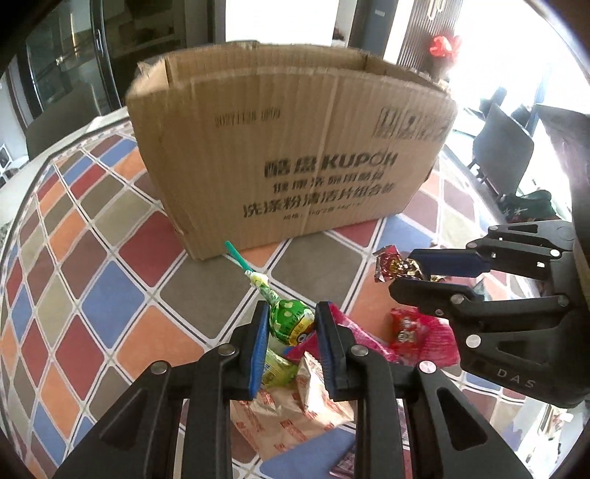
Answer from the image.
Can you tell how far the point at 392,167 is from the camera?
Options: 0.16m | 0.08m
=> 0.16m
Can you tell how far the point at 342,180 is from the camera?
Options: 0.16m | 0.49m | 0.28m
=> 0.16m
Can you tell how far the point at 360,192 is from the camera?
Options: 0.77m | 0.09m | 0.37m | 0.18m
=> 0.18m
Can you tell how far the point at 343,255 is from the camera?
Options: 0.33m | 0.52m | 0.14m | 0.21m
=> 0.21m
Can you tell how far the point at 216,303 is from the camera?
Options: 0.13m | 0.09m | 0.18m
=> 0.18m
Can you tell how far the point at 318,309 is from the camera?
Options: 0.11m | 0.02m | 0.06m | 0.04m
=> 0.11m
What is the depth value of the point at 280,425?
Options: 0.07m | 0.11m | 0.05m
=> 0.11m
What distance is there between the point at 343,255 and the point at 280,425?
Options: 0.16m | 0.04m | 0.02m | 0.08m
=> 0.16m
